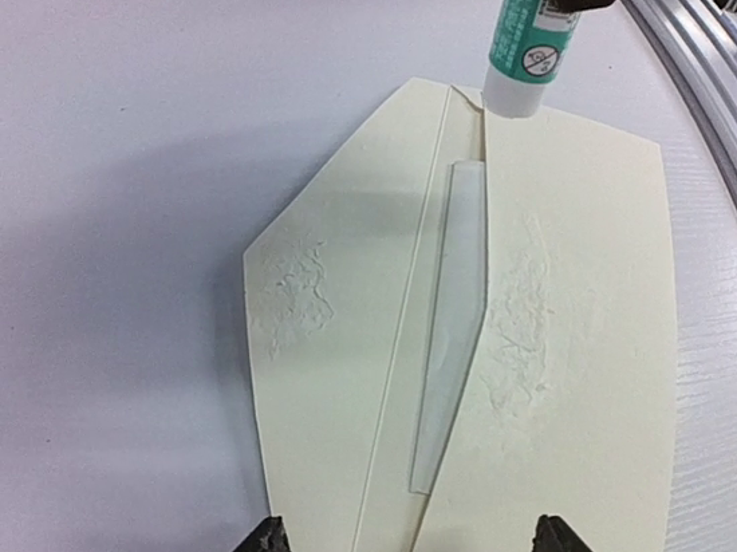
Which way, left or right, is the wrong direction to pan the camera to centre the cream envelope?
Left.
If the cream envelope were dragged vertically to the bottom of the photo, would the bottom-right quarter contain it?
Yes.
